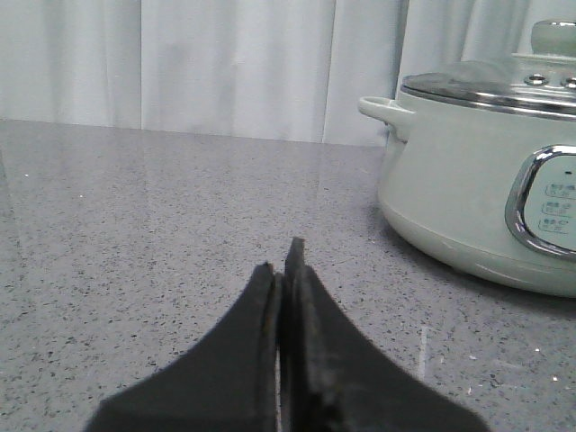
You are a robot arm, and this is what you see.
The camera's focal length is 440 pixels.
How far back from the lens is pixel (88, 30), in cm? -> 71
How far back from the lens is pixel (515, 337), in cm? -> 28
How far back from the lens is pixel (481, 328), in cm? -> 28
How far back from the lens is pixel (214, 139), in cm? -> 74
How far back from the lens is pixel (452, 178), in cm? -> 32
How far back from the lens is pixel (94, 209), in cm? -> 43
